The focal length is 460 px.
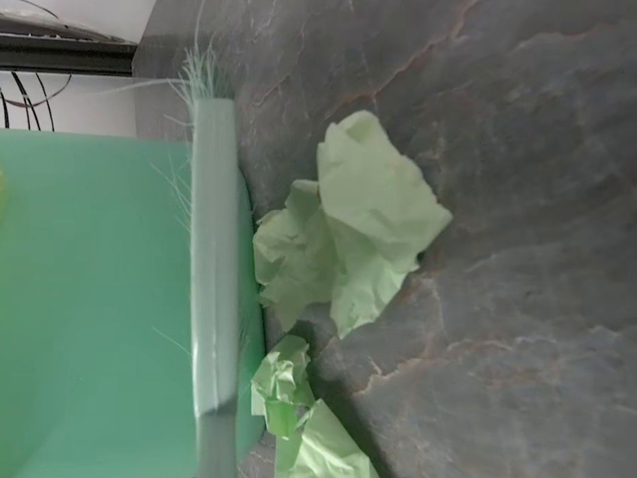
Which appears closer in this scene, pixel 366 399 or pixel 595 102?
pixel 595 102

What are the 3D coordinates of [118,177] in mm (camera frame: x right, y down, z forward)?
(-98, -29, 213)

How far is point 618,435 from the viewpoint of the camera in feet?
0.359

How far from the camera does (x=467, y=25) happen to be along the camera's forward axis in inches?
5.36

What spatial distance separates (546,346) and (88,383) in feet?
0.544

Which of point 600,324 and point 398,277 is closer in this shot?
point 600,324

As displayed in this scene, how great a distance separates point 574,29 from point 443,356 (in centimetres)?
8.3

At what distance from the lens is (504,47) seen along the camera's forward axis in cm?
12.7

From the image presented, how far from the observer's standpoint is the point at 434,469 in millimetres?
152

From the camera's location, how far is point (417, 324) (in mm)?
156

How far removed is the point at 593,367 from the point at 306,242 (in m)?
0.117

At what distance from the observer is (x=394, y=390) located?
0.548 feet

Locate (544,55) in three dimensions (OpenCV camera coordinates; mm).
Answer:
(48, -38, 119)

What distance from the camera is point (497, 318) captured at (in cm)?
13.2

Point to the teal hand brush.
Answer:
[213,244]

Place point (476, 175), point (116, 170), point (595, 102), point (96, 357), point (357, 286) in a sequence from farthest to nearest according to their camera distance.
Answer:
point (116, 170)
point (96, 357)
point (357, 286)
point (476, 175)
point (595, 102)

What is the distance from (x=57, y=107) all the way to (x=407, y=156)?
0.539 m

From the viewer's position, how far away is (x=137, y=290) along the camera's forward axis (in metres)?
0.201
